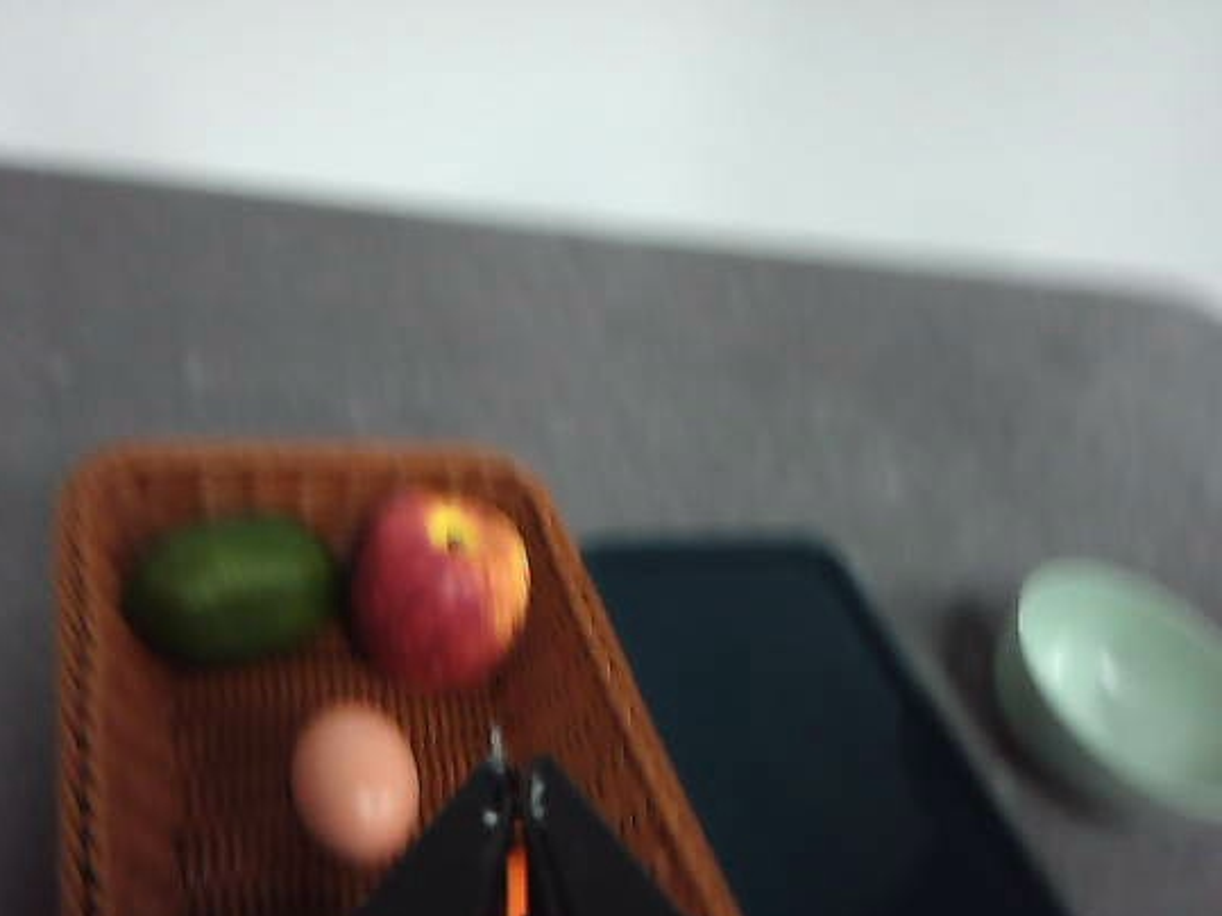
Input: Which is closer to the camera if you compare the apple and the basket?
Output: The basket.
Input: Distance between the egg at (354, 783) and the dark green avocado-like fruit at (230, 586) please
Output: Around 0.088 metres.
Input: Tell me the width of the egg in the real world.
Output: Around 0.042 metres.
